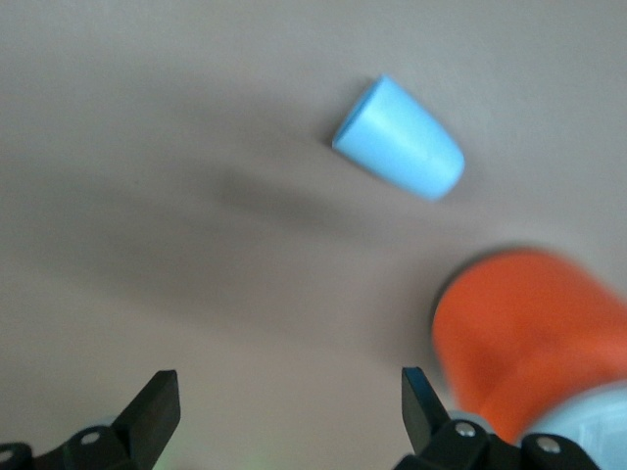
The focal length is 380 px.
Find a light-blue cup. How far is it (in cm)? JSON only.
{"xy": [388, 134], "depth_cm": 31.2}
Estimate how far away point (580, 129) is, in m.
0.34
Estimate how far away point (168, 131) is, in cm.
39.9
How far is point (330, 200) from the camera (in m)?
0.40
